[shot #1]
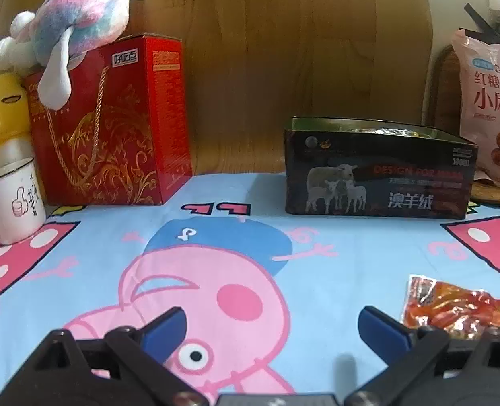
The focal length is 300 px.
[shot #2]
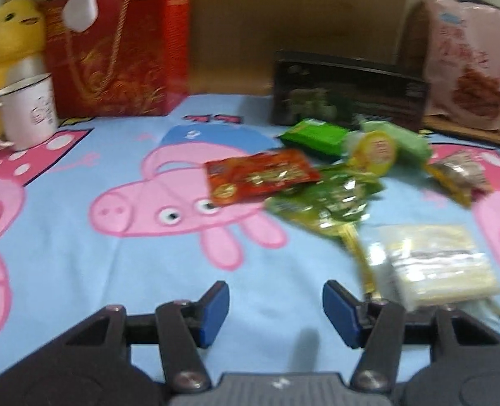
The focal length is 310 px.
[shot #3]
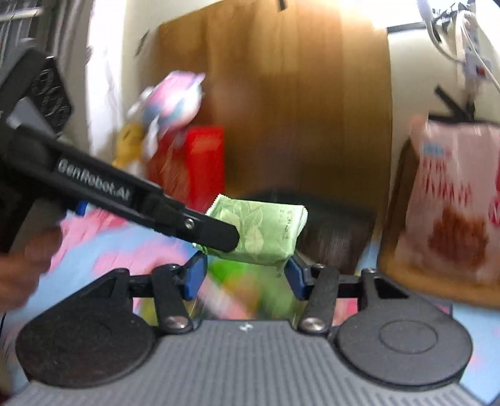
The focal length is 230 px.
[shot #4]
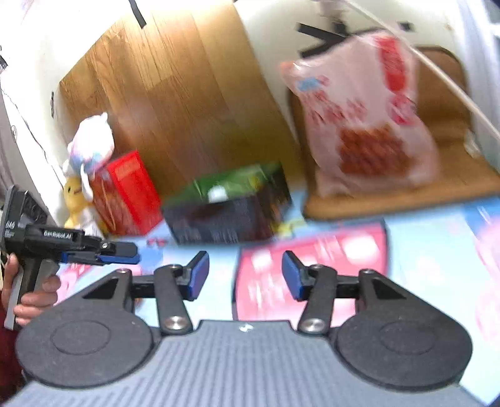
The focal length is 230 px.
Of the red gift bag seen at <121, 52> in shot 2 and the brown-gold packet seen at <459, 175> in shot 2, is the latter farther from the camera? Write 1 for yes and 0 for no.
0
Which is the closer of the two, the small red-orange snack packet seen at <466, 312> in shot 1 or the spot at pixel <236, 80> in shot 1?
The small red-orange snack packet seen at <466, 312> in shot 1.
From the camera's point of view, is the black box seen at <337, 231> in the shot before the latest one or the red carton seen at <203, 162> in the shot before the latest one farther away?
The red carton.
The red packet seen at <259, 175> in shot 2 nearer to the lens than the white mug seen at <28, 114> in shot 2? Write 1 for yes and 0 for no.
1
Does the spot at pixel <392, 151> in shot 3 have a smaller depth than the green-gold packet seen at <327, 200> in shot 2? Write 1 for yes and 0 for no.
0
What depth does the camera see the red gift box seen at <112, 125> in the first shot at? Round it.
31 cm.
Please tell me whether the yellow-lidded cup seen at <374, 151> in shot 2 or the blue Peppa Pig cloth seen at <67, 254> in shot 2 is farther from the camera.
The yellow-lidded cup.
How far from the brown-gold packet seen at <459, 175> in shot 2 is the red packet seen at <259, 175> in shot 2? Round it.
20 cm.
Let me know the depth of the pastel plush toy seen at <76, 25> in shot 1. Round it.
25 cm.
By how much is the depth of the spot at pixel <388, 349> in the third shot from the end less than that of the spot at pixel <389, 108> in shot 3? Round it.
24 cm.
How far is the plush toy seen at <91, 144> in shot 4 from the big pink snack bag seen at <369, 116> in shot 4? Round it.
60 cm.
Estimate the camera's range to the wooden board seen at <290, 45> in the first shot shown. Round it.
37 cm.
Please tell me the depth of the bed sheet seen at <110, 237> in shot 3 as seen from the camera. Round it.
42 cm.
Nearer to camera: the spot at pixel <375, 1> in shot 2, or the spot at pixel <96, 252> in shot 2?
The spot at pixel <96, 252> in shot 2.
